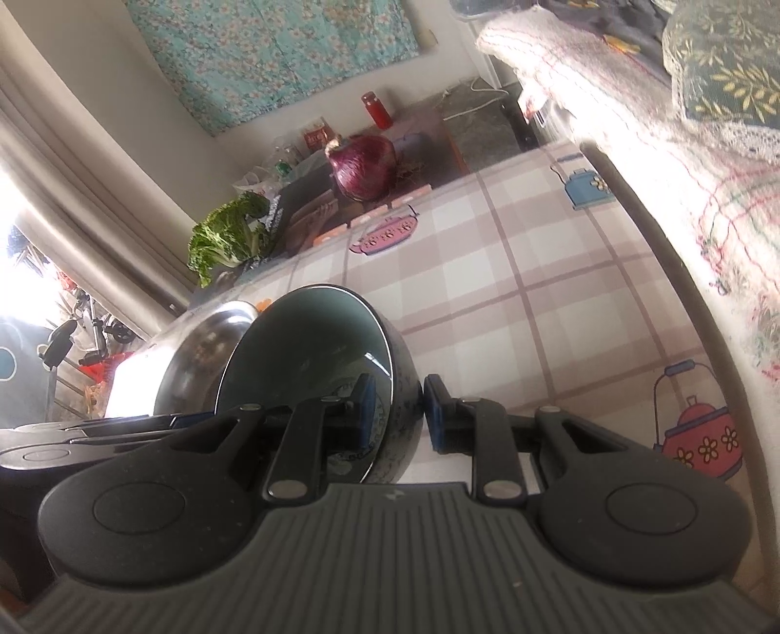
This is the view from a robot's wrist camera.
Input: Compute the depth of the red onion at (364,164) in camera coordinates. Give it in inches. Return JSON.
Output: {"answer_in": 17.2}
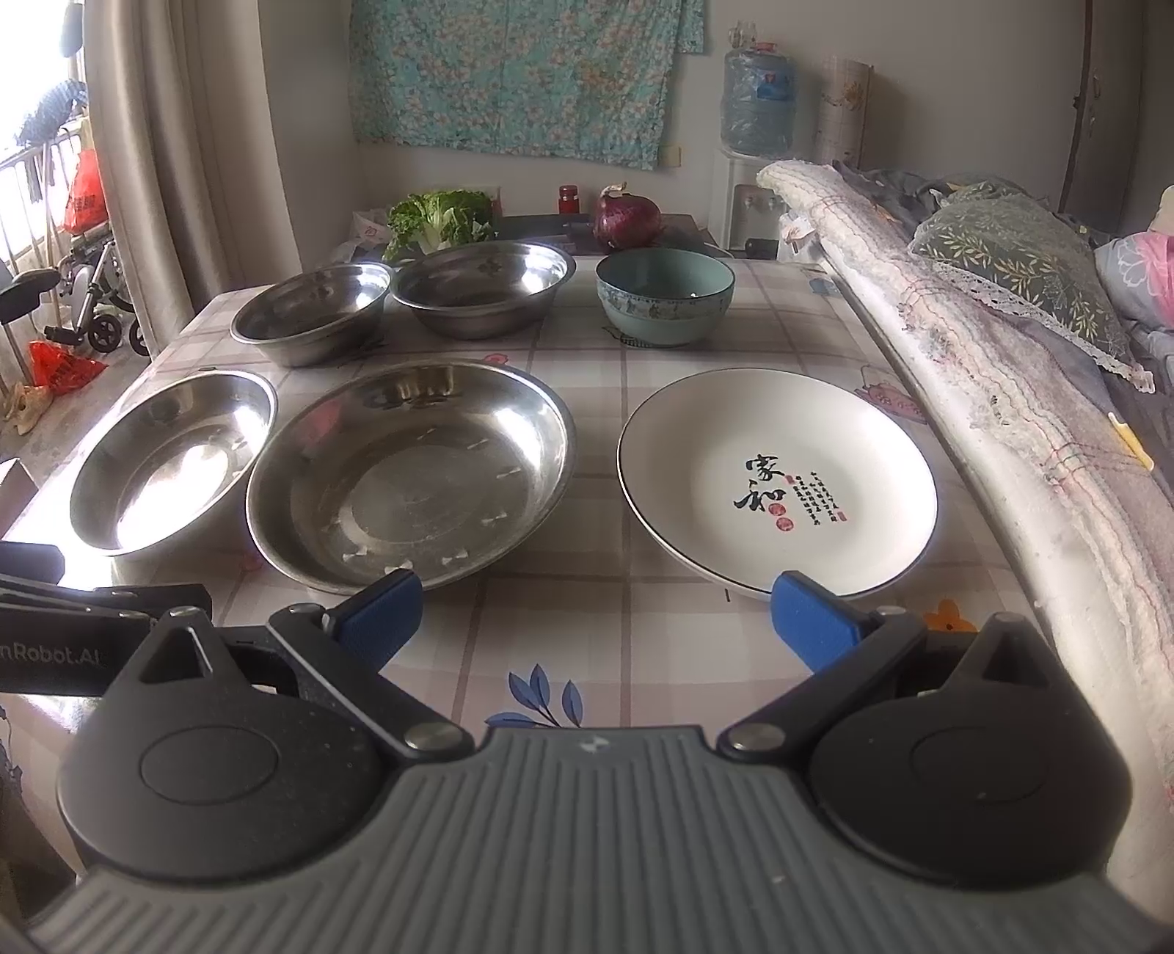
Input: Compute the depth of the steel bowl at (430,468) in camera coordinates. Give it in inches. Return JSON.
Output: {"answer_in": 13.3}
